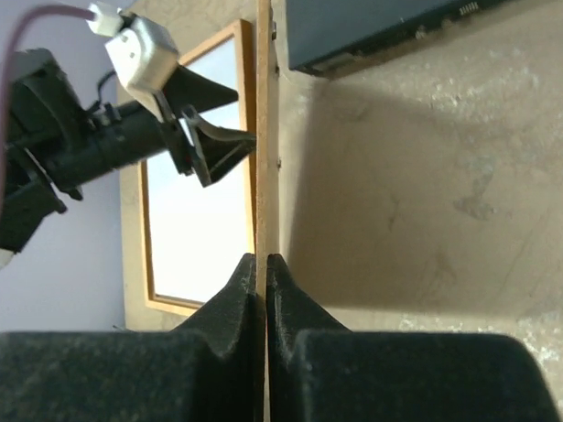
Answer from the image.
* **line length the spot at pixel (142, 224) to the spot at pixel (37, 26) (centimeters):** 48.2
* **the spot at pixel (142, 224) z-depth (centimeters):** 80.1
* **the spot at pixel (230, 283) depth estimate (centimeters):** 10.9
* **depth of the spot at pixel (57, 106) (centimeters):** 31.7
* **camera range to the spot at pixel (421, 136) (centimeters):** 39.6
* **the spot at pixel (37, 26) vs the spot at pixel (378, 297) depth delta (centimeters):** 39.3
